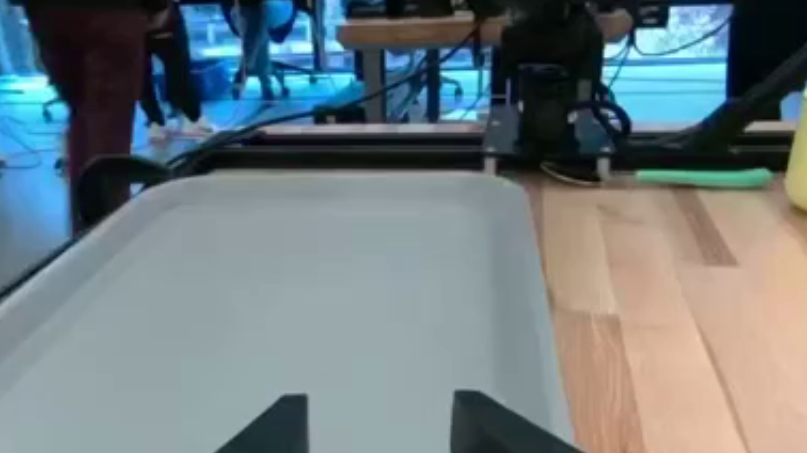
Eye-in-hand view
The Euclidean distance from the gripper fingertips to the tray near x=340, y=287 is 38.4 centimeters.
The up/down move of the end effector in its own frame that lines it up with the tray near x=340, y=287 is 10.1 centimeters down.
